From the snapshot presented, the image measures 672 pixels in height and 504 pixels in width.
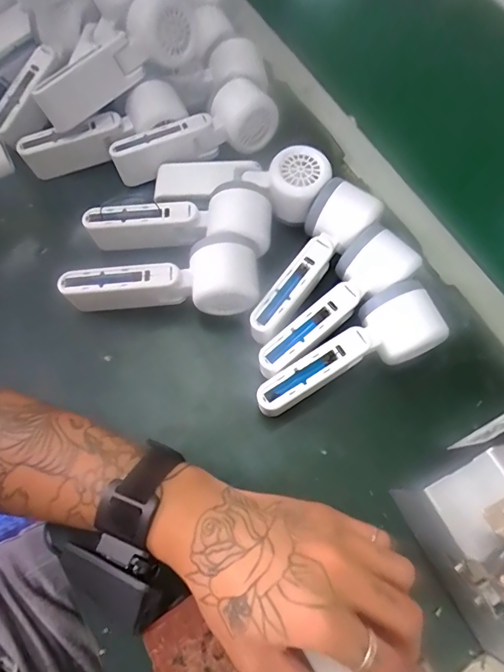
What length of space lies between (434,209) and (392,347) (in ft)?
3.91

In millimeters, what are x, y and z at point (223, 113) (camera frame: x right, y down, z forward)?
(-28, -222, 418)

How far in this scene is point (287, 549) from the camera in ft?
0.77

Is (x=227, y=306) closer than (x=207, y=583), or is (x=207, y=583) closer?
(x=207, y=583)

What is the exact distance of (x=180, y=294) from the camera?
0.37 m

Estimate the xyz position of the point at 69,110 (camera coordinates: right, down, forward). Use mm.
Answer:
(-179, -222, 413)

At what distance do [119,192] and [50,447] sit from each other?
265 mm

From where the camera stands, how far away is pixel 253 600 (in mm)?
223

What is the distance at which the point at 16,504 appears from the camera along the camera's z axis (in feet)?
0.91

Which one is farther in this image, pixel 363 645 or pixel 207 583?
pixel 207 583

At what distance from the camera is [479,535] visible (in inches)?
10.03

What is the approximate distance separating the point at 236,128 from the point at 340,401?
28.3 cm

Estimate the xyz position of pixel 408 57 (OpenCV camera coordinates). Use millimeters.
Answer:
(417, -741, 1119)

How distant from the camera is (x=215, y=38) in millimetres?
440

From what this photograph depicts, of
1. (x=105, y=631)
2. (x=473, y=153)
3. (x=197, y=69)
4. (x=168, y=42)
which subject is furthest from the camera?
(x=473, y=153)

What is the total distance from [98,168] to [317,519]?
0.39 metres

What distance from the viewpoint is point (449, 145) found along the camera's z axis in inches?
47.23

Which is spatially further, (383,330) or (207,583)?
(383,330)

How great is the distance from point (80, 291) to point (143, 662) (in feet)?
0.91

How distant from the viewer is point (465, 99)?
43.90 inches

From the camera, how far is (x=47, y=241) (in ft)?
1.32

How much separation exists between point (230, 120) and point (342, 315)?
23.0cm

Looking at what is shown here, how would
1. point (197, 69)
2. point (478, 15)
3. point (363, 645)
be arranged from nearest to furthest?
point (363, 645) → point (197, 69) → point (478, 15)
